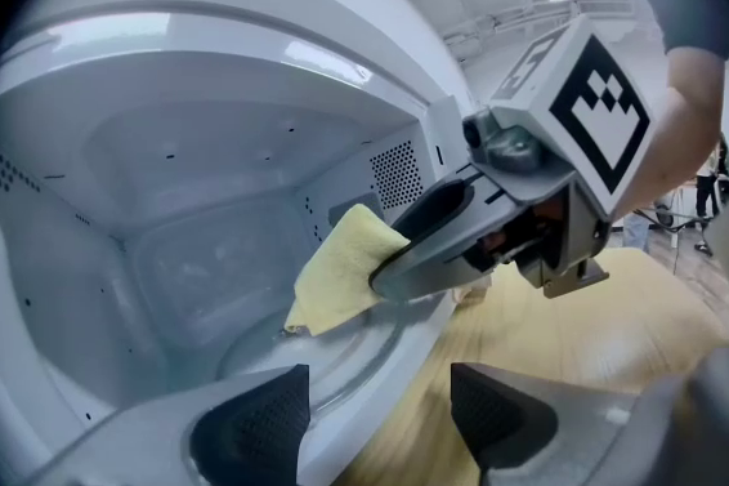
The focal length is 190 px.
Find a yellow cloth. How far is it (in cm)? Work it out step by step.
Position in the image: (334, 290)
Edges: (311, 256), (373, 305)
Apparent size = √((373 - 311)² + (305 - 256)²) = 79 px
Actual size ≈ 6.1 cm
Distance from the camera = focal length · actual size / apparent size = 190 · 6.1 / 79 = 14.7 cm
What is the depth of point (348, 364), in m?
0.126
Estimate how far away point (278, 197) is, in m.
0.309
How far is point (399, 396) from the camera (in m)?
0.121
